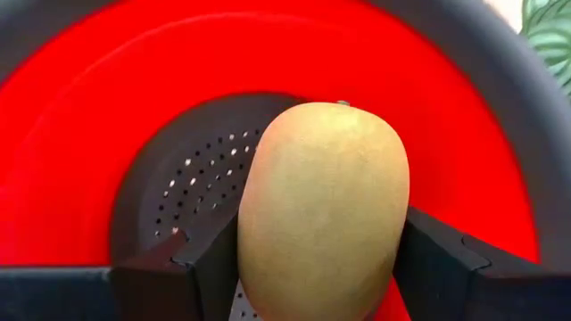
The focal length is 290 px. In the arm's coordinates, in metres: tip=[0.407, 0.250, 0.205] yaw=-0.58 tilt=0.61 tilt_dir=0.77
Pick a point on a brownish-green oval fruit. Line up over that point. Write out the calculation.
Brownish-green oval fruit: pixel (326, 205)
Spot straight below the gripper: (314, 213)
Gap right in the image ~ -0.005 m (as if seen from straight overhead; perspective puts the point's pixel right of the landing spot)
Gap up in the image ~ -0.001 m
Image right, in the arm's axes = (cos(yaw), sin(yaw)) = (cos(-0.58), sin(-0.58)) = (0.836, -0.548)
Image up, in the arm's axes = (-sin(yaw), cos(yaw)) = (0.548, 0.836)
Move = gap right * image right + gap up * image up = -0.005 * (0.836, -0.548) + (-0.001) * (0.548, 0.836) = (-0.005, 0.002) m
Goal = tip + move = (0.407, 0.250) + (-0.005, 0.002) = (0.402, 0.252) m
Length of the move = sqrt((-0.005)**2 + 0.002**2) = 0.005 m
Lined up before moving (within 0.02 m)? 0.005 < 0.02, so yes
